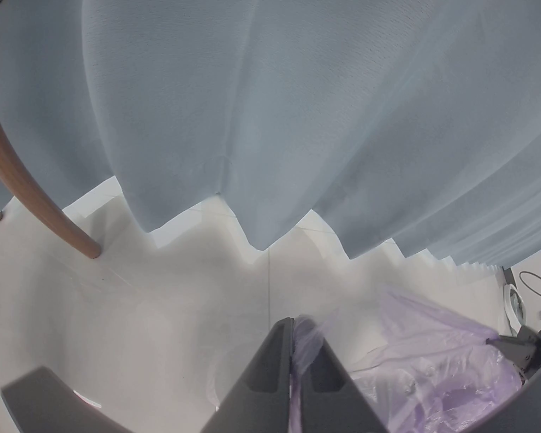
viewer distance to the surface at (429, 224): 31.2cm.
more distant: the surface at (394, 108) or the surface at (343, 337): The surface at (343, 337).
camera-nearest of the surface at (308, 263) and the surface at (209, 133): The surface at (209, 133).
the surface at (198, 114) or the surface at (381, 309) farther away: The surface at (381, 309).
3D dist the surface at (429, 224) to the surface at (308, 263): 28.5cm.
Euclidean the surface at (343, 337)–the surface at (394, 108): 38.6cm.
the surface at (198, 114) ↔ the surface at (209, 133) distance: 3.4cm.
